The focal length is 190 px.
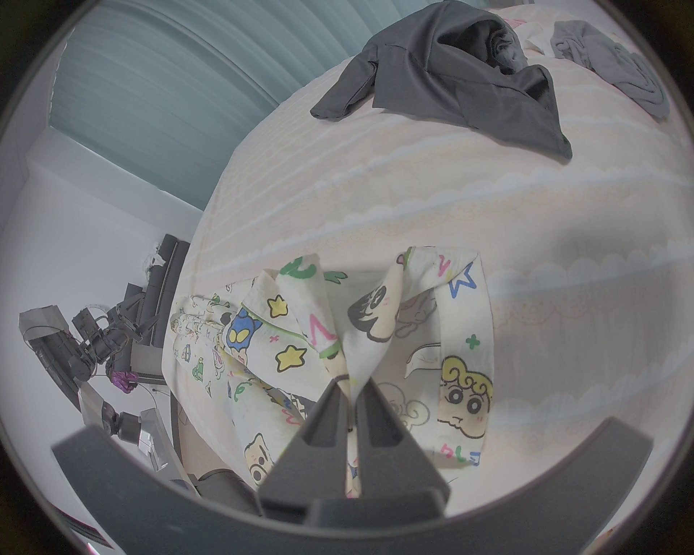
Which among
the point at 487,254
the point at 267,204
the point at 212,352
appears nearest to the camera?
the point at 487,254

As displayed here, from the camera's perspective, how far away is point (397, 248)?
0.145 meters

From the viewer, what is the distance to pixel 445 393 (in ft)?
0.311

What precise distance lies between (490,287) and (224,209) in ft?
2.177

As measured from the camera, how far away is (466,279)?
10.8 cm

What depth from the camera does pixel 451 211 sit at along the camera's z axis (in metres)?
0.128

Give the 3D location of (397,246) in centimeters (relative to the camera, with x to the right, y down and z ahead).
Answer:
(4.1, -2.5, 14.5)

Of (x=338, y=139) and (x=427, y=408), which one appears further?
(x=338, y=139)

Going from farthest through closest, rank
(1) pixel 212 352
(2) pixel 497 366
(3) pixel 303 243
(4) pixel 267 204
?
(4) pixel 267 204
(1) pixel 212 352
(3) pixel 303 243
(2) pixel 497 366

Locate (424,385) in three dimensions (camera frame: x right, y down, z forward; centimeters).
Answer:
(5.0, 6.8, 10.3)

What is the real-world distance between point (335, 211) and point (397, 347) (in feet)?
0.499

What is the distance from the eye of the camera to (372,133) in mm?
215

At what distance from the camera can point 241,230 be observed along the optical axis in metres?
0.351

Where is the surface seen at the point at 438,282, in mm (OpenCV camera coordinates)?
(57, 2, 107)

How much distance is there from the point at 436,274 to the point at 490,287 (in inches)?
1.46

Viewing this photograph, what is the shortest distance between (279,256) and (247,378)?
149 mm

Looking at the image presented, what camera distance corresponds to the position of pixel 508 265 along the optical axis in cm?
9.5

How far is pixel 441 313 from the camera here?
0.368ft

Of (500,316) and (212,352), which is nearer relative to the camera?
(500,316)

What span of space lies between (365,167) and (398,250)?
122 mm

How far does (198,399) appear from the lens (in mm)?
260

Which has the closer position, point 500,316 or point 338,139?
point 500,316

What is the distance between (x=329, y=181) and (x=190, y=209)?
2547 millimetres
